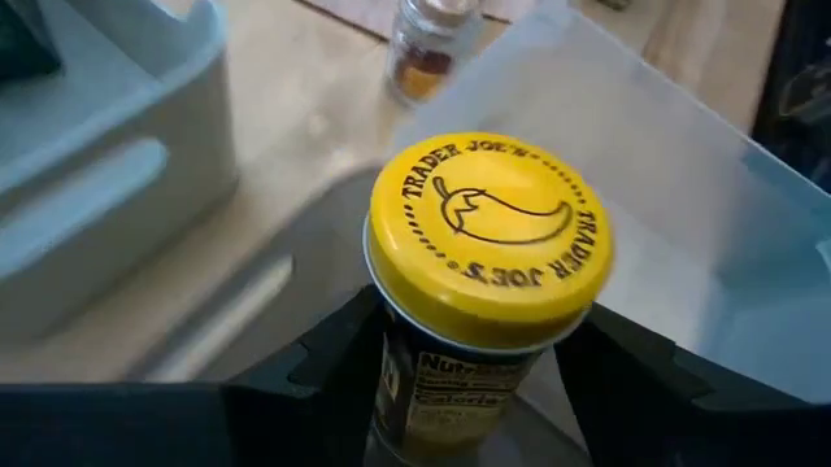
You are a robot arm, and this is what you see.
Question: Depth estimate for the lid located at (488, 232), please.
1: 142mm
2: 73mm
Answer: 2

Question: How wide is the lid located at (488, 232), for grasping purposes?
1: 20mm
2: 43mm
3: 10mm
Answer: 2

